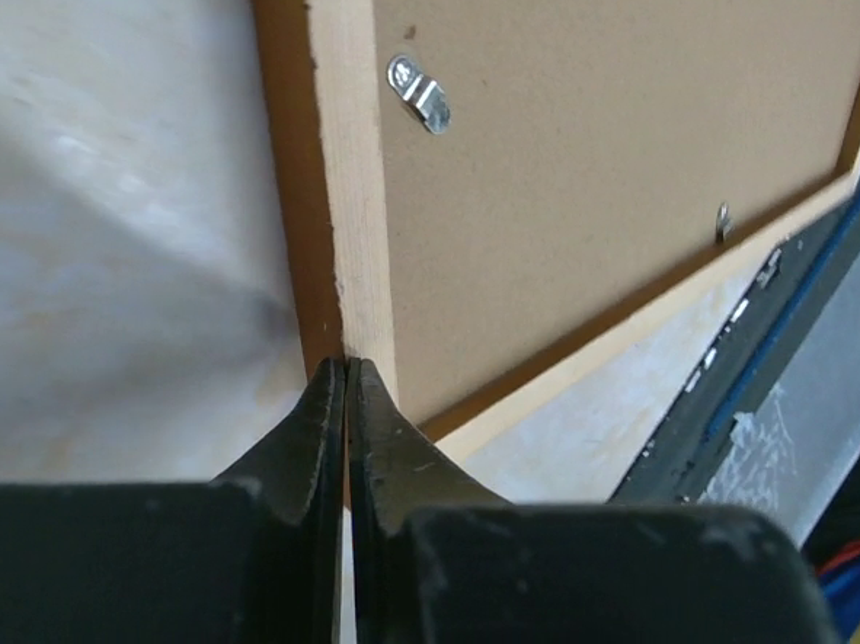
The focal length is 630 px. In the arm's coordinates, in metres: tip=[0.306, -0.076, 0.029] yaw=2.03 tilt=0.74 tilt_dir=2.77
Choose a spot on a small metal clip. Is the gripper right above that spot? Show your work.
Small metal clip: pixel (416, 87)
Spot straight below the gripper: (311, 349)
Error right in the image ≈ 0.027 m
Error up in the image ≈ 0.064 m
Image right, in the arm's axes = (cos(yaw), sin(yaw)) = (cos(2.03), sin(2.03)) = (-0.443, 0.896)
Image up, in the arm's axes = (-sin(yaw), cos(yaw)) = (-0.896, -0.443)
Move = error right * image right + error up * image up = 0.027 * (-0.443, 0.896) + 0.064 * (-0.896, -0.443) = (-0.069, -0.004) m
Goal = tip + move = (0.306, -0.076) + (-0.069, -0.004) = (0.237, -0.080) m
Length of the move = sqrt((-0.069)^2 + (-0.004)^2) = 0.069 m
Lined up (within 0.02 m)? 0.069 >= 0.02, so no
